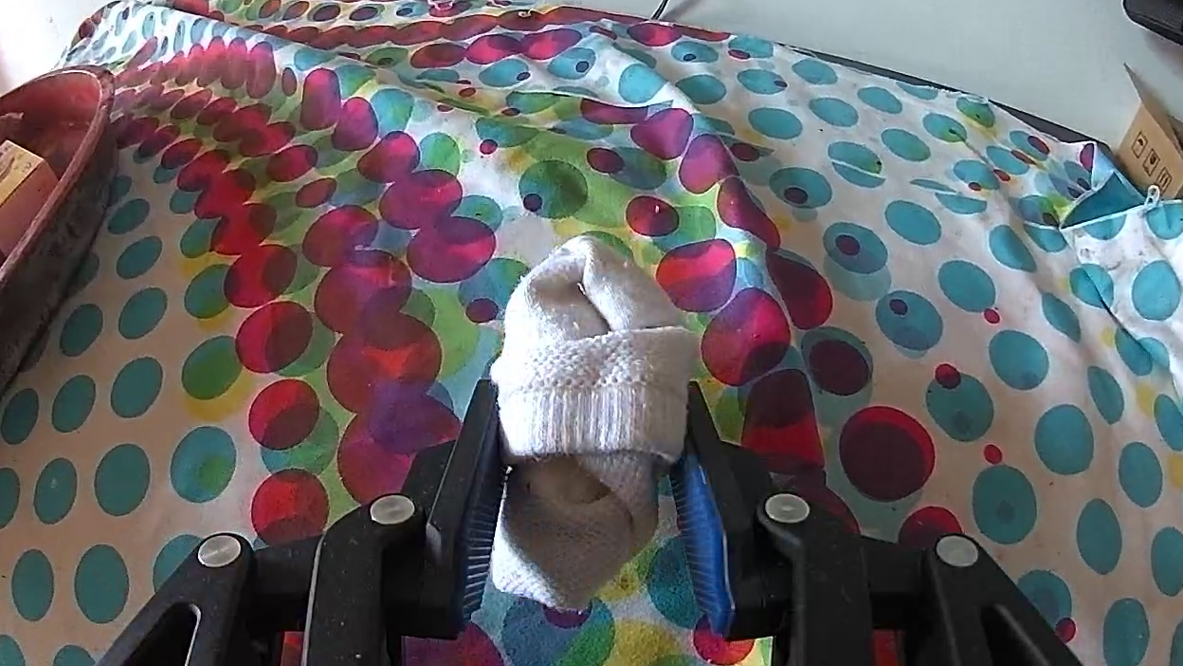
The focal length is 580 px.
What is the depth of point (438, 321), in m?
0.17
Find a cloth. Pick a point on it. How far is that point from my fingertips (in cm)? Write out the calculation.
Where the fingertips would meet: at (587, 410), depth ≈ 12.9 cm
Cloth: at (592, 369), depth ≈ 10.1 cm
Ahead = object depth - fingertip depth = 10.1 - 12.9 = -2.8 cm
Right of the fingertips ≈ 0.1 cm
Down from the fingertips ≈ -1.6 cm
Total distance = sqrt(ahead^2 + right^2 + down^2) = sqrt((-2.8)^2 + 0.1^2 + (-1.6)^2) = 3.2 cm
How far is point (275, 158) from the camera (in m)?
0.23
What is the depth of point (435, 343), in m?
0.17
